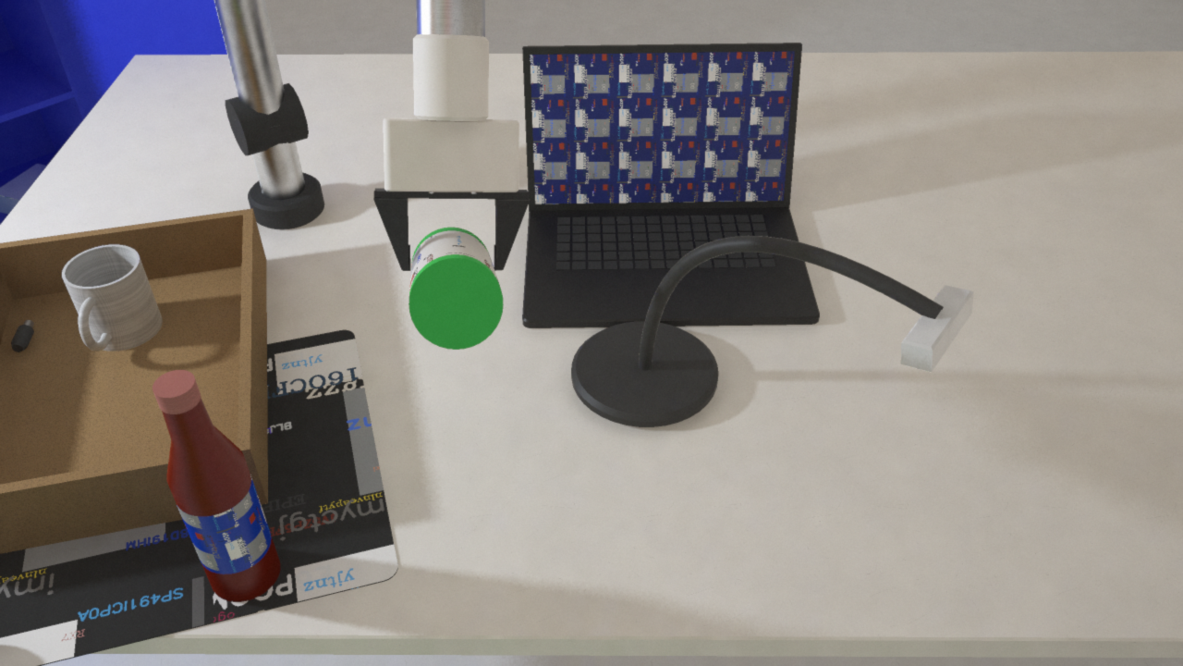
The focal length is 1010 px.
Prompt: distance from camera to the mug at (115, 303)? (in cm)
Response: 108

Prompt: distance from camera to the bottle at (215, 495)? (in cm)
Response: 79

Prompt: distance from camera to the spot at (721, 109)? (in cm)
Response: 125

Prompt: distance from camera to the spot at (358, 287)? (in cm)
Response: 121

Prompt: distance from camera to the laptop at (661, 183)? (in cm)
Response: 129

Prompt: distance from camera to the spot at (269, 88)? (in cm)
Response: 120

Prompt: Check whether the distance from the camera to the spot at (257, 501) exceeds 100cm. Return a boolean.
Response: False

